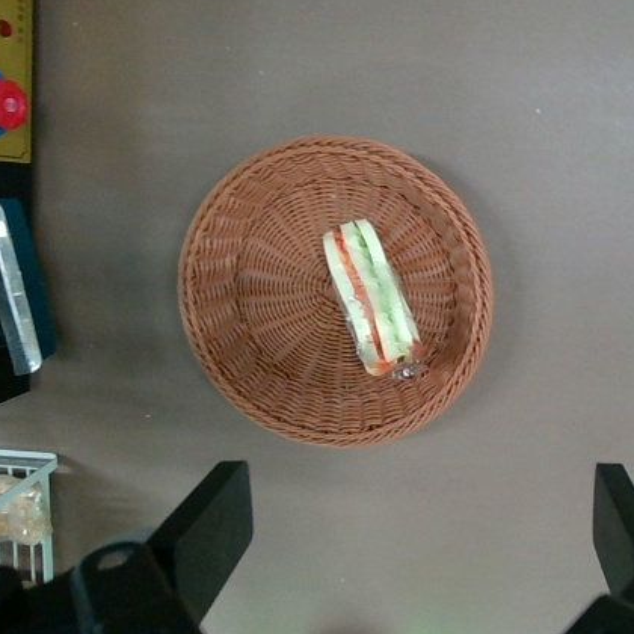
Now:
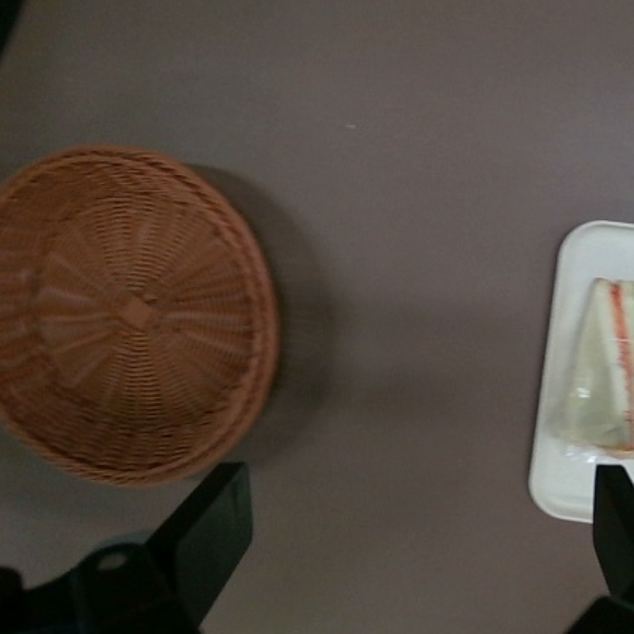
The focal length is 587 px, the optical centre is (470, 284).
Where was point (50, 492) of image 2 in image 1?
[249, 460]
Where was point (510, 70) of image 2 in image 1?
out of view
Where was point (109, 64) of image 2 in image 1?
[302, 55]
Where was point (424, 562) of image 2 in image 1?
hidden
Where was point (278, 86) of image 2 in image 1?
[470, 74]
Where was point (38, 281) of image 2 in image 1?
[241, 265]
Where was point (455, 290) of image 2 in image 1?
out of view
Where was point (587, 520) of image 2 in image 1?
out of view
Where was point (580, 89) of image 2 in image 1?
out of view
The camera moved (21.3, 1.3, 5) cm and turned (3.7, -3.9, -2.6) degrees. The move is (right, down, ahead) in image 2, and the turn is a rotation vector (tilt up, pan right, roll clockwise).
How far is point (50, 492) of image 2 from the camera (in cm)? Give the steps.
Match in image 1: (249, 460)
Lens distortion: small
Corrected for the turn = (249, 460) rotated by (-3.7, 3.9, 2.6) degrees = (281, 488)
Disparity in x = 281 - 50 = 231 px
Pixels from centre = 281 - 470 = -189 px
Depth = (focal length · move right - pixels from centre · move ahead) / disparity = (587 · 21.3 - (-189) · 5) / 231 = (12503.1 - (-945)) / 231 = 13448.1 / 231 = 58.2 cm
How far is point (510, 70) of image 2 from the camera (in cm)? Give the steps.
Match in image 1: out of view, so can't triangulate
Depth by eye ≈ 48.6 cm
